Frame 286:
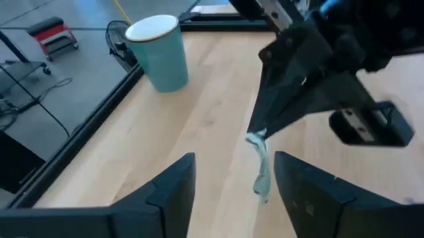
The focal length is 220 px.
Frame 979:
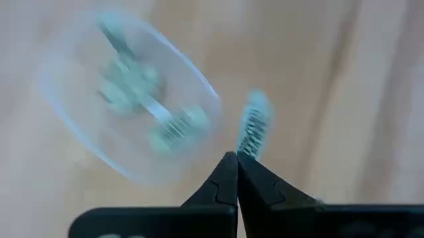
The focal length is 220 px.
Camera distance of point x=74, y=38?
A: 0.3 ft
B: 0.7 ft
B
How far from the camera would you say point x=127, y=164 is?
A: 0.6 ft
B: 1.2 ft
A
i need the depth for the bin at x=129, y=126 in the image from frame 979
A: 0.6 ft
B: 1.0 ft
A
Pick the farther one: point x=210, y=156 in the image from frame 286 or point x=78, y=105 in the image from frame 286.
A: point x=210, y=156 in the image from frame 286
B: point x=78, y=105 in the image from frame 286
B
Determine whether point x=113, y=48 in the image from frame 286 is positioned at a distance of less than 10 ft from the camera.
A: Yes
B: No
A
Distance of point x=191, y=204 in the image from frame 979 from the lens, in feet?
0.2 ft
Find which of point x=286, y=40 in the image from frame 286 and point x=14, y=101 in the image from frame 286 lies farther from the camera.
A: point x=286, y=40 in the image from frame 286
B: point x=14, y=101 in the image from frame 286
B
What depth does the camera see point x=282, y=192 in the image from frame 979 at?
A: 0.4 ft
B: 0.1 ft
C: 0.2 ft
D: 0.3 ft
C
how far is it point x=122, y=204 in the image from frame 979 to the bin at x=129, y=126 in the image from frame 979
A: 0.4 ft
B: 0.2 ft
B
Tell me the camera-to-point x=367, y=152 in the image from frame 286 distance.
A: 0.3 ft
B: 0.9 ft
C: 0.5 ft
B
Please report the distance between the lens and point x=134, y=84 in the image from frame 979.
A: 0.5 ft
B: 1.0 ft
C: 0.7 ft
C
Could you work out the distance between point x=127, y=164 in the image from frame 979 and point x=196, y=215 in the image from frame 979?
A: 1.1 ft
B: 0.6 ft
B
